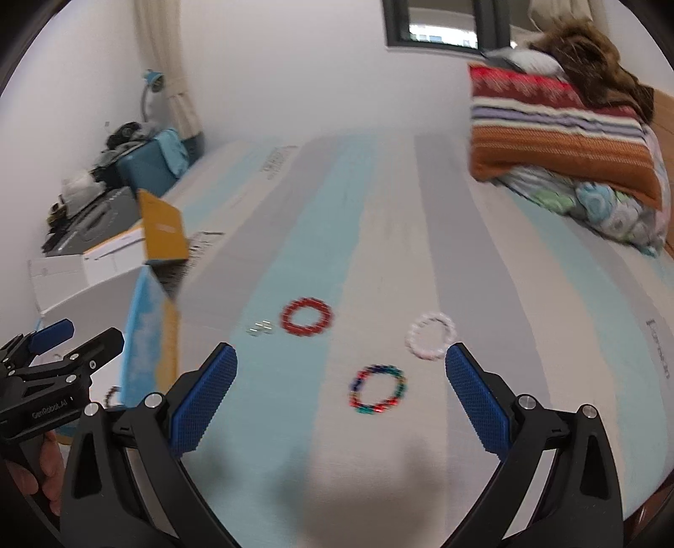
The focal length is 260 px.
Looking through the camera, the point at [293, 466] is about 221 mm away.
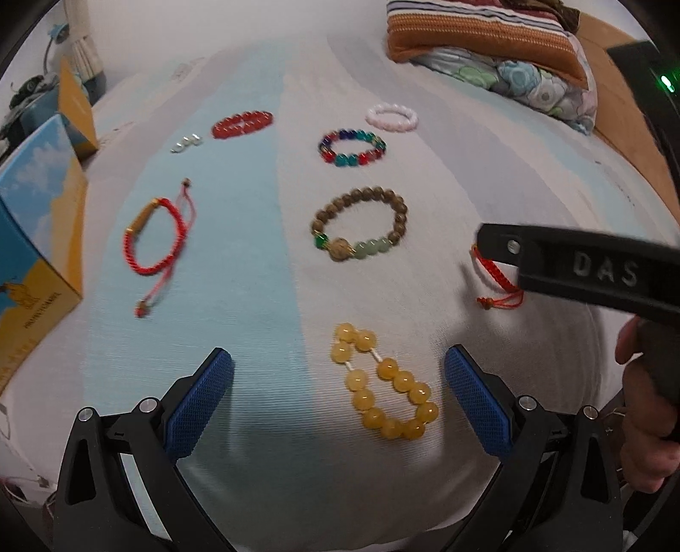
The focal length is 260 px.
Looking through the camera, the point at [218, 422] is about 99 mm away.
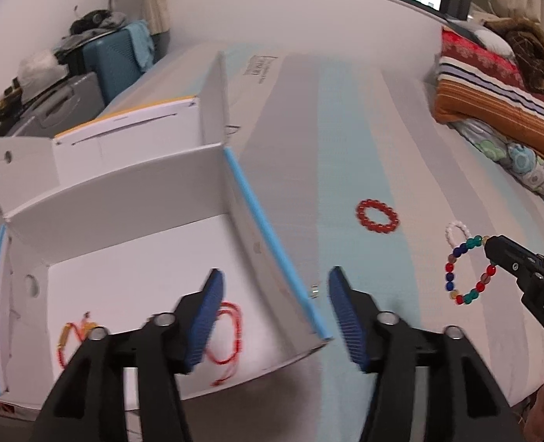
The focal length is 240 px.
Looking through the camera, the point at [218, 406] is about 193 mm away.
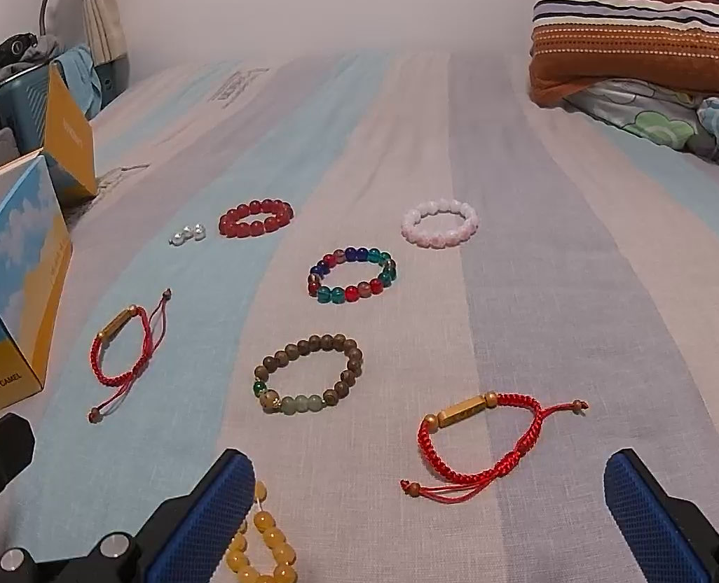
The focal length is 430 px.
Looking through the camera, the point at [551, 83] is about 763 mm away.
